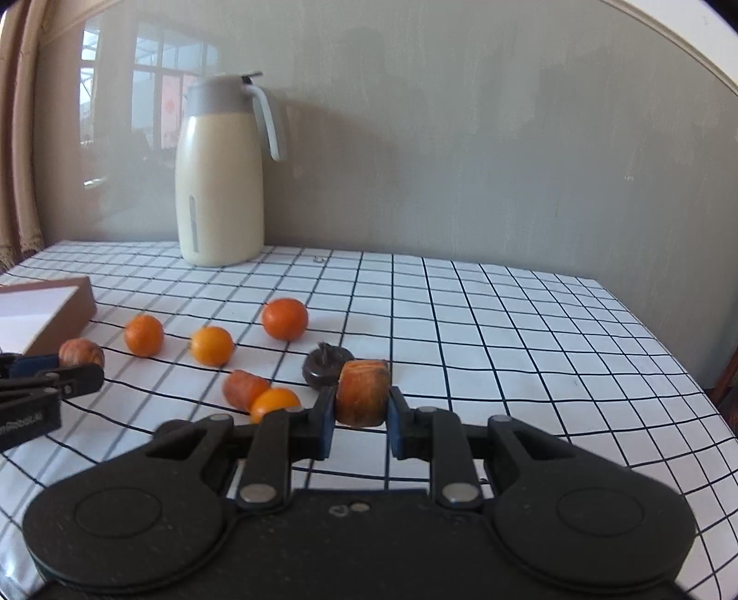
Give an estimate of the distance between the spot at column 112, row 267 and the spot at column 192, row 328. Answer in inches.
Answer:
roughly 11.0 in
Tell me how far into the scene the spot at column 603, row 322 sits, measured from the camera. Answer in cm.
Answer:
Its depth is about 39.3 cm.
